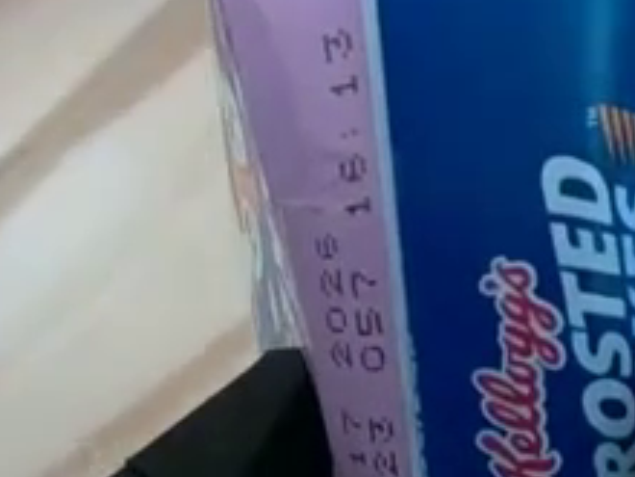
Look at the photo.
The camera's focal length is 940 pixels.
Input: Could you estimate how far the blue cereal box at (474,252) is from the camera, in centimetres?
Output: 7.9 cm, roughly.
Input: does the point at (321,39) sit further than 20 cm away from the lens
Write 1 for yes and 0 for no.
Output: 0
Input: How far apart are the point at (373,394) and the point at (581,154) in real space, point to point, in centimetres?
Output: About 2.8 cm, straight-line.
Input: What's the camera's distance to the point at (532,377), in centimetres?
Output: About 8.1 cm from the camera.
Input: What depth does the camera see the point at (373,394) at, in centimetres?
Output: Roughly 8.4 cm.
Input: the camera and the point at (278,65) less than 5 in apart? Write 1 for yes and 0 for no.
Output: 1
